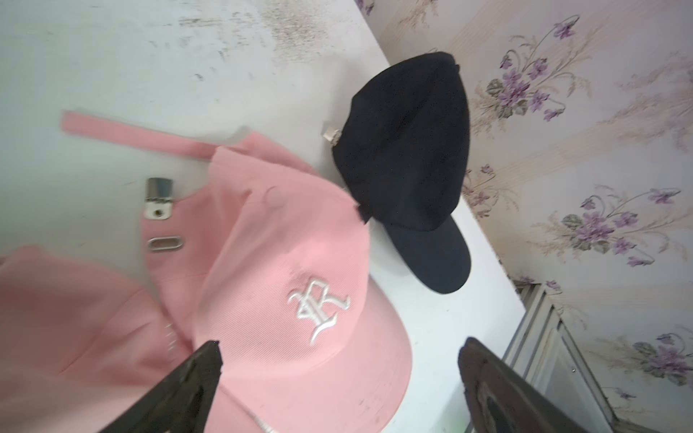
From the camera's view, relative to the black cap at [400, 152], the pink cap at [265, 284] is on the left.
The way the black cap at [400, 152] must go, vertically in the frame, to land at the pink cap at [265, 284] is down.
